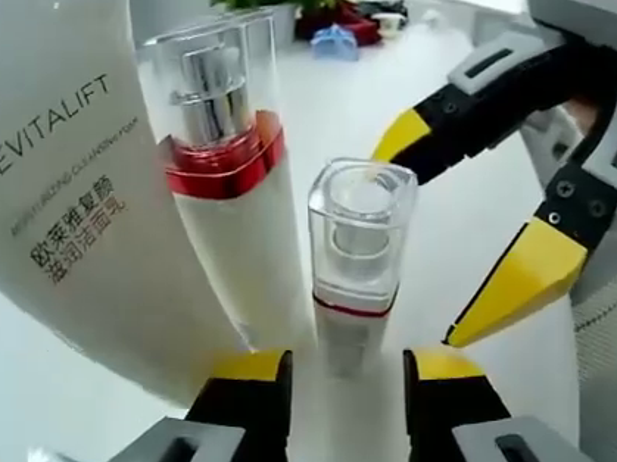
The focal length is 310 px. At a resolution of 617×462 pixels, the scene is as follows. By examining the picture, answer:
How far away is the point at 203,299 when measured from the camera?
0.304ft

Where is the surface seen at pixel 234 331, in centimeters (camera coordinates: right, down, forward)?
(-2.9, 3.9, 11.5)

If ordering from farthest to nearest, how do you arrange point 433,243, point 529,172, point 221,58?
point 529,172 → point 433,243 → point 221,58

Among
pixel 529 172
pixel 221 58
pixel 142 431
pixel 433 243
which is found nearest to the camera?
pixel 221 58

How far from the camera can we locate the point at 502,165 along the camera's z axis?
11.79 inches

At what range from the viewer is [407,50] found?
0.716 meters

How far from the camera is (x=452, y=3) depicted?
141.9 cm

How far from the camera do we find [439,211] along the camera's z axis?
9.90 inches

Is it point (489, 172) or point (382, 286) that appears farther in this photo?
point (489, 172)

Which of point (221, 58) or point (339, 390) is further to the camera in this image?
point (339, 390)

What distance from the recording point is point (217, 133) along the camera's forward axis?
8.1 cm

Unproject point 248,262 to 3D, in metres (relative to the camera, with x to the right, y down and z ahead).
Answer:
(-0.021, 0.011, 0.105)

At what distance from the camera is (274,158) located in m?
0.095

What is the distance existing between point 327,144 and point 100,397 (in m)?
0.321

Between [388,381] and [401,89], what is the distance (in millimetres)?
471

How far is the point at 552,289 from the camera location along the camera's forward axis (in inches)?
2.65

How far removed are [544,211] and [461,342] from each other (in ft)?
0.153

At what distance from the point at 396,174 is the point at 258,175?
39 mm

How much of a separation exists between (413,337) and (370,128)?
270 mm

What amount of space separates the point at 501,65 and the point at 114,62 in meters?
0.136

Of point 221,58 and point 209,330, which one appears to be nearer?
point 221,58

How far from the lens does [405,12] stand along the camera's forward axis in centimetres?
115.1

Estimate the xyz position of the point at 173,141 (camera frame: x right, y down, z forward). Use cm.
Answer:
(-3.8, -2.4, 7.8)
